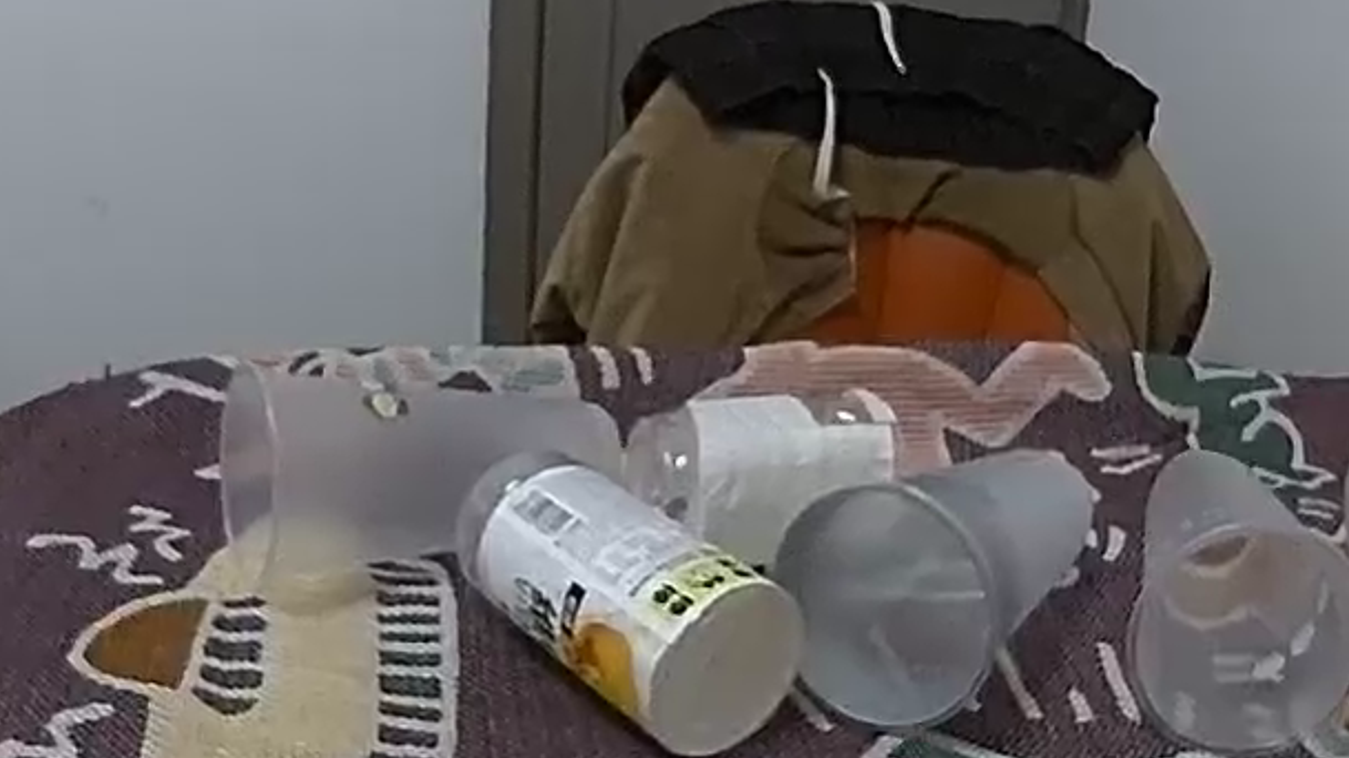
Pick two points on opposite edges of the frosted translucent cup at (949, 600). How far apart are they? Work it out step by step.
Physical size ≈ 7.5 cm
Edge pixels: (921, 477), (972, 697)
Size in the image = sqrt((972 - 921)^2 + (697 - 477)^2) = 226 px
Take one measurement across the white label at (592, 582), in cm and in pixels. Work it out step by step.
Physical size ≈ 6.0 cm
Edge pixels: (543, 647), (652, 507)
Size in the image = sqrt((652 - 543)^2 + (647 - 507)^2) = 177 px
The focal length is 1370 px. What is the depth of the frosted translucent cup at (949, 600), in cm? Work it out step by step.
Distance from the camera = focal length * physical size / size in the image = 1370 * 7.5 / 226 = 45.5 cm
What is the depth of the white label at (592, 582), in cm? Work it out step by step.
Distance from the camera = focal length * physical size / size in the image = 1370 * 6.0 / 177 = 46.4 cm
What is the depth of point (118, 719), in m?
0.428
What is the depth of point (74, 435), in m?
0.637
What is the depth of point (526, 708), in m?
0.458
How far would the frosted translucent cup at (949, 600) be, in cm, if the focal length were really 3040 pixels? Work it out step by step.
Distance from the camera = focal length * physical size / size in the image = 3040 * 7.5 / 226 = 100.9 cm
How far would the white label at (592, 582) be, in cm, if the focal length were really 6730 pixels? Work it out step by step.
Distance from the camera = focal length * physical size / size in the image = 6730 * 6.0 / 177 = 228.1 cm
